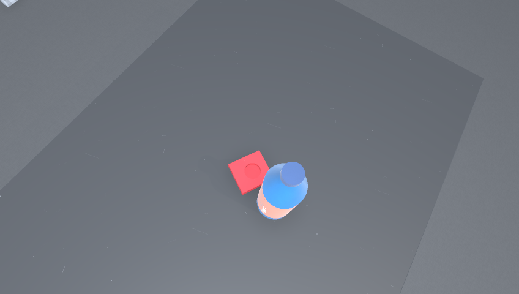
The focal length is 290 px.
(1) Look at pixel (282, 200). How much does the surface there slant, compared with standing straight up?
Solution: 27°
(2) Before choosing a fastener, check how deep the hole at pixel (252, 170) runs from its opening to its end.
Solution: 0.7 centimetres
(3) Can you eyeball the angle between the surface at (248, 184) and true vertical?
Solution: 90°
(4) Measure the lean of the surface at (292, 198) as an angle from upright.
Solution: 27°
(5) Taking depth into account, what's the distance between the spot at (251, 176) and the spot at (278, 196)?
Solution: 15.5 centimetres
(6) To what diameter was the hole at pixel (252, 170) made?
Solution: 3.0 centimetres
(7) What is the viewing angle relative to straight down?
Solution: 22°
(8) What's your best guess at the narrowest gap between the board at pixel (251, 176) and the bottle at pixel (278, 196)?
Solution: 0.5 centimetres
